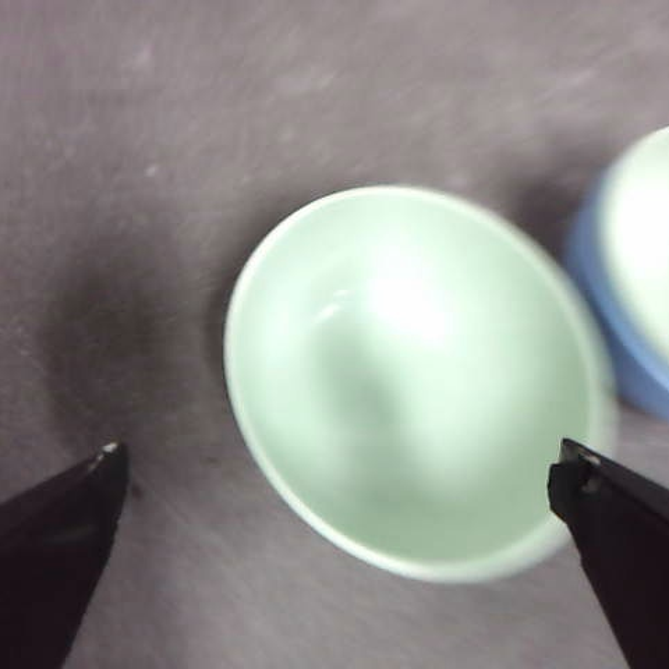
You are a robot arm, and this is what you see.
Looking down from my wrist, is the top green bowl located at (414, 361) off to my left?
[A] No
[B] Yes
[A] No
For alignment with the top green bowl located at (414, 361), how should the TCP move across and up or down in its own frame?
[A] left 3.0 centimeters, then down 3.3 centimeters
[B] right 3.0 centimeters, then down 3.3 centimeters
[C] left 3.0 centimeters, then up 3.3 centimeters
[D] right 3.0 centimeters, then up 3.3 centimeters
[B] right 3.0 centimeters, then down 3.3 centimeters
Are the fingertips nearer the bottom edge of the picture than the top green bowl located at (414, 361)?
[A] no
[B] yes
[B] yes
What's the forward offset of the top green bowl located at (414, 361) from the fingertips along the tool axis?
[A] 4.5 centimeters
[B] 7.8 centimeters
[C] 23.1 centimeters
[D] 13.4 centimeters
[D] 13.4 centimeters
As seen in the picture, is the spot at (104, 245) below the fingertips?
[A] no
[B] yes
[A] no
